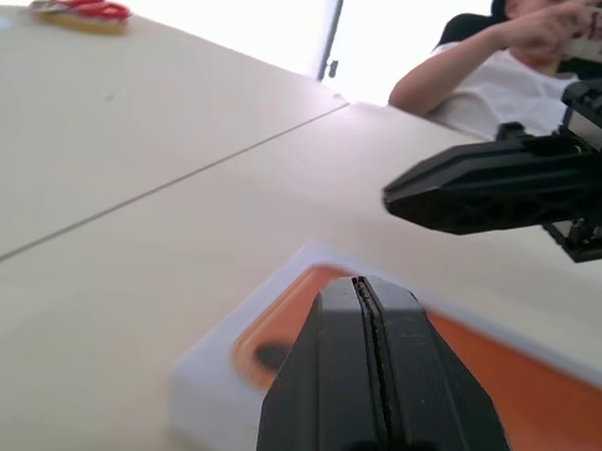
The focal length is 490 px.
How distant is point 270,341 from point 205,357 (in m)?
0.025

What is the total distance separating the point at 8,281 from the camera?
0.199m

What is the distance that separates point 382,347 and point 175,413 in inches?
4.34

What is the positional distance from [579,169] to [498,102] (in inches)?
33.03

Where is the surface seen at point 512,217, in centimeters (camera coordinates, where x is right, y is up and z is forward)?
(7.4, 0.3, 16.9)

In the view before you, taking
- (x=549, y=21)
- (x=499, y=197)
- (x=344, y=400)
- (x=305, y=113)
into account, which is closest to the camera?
(x=344, y=400)

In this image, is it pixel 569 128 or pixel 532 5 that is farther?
pixel 532 5

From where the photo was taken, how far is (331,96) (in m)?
0.735

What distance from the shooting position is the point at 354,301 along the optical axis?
0.270 ft

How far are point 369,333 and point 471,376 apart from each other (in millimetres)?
16

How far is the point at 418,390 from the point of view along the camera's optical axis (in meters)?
0.063

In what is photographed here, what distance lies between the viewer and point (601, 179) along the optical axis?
0.166m

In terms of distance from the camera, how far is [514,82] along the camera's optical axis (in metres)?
0.934

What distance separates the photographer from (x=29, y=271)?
0.207 meters

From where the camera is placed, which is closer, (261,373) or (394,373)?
(394,373)

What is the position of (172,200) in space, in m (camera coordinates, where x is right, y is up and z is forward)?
(-0.076, 0.015, 0.293)

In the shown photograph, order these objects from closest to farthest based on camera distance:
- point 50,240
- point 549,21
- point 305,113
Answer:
1. point 50,240
2. point 305,113
3. point 549,21

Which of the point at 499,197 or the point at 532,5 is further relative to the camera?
the point at 532,5

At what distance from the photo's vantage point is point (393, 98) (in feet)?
3.029

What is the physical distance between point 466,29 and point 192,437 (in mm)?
1010

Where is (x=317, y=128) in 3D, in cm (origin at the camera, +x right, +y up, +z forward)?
(1.8, 10.0, 50.9)

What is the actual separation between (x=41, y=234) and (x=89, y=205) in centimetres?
3.8

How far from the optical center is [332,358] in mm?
67
